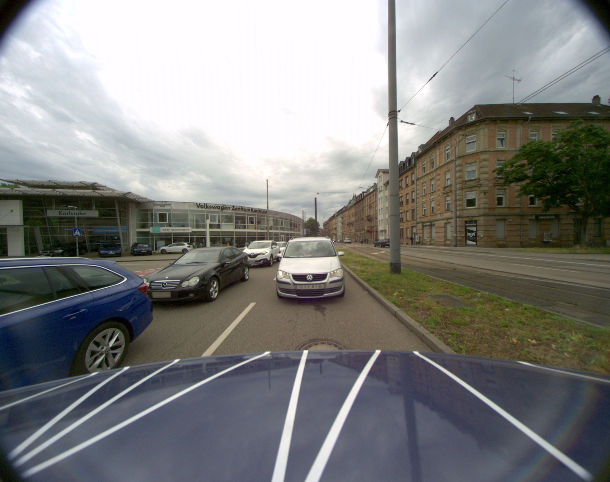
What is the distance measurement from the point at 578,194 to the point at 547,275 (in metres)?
17.9

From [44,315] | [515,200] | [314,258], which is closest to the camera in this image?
[44,315]

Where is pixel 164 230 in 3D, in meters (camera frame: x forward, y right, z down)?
(29.78, -19.71, -1.81)

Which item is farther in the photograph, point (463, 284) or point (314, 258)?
point (463, 284)

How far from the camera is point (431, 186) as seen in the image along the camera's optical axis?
111 feet

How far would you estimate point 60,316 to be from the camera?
2.18 m

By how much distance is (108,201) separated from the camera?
28.9 m

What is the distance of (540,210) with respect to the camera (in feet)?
85.2

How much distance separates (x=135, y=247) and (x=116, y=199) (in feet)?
22.1

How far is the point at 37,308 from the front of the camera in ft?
6.72

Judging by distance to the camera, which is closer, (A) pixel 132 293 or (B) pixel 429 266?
(A) pixel 132 293

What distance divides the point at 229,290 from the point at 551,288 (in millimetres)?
10222

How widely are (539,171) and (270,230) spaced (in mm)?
35161

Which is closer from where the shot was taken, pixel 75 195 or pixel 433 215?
pixel 75 195

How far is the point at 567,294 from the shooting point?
5.99 meters

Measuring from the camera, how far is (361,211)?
74123 millimetres

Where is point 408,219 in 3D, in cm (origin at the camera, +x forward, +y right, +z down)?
(4152, 1992, -459)

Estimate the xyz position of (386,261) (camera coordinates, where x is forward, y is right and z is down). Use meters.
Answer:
(14.29, 5.37, 1.23)

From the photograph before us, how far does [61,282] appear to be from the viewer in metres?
2.34

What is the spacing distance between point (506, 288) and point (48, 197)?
39.8 metres

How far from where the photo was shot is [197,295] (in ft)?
16.3

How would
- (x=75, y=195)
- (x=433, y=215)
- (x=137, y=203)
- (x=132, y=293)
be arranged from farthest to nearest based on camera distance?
(x=433, y=215) > (x=137, y=203) > (x=75, y=195) > (x=132, y=293)

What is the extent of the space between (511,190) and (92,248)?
5306 cm
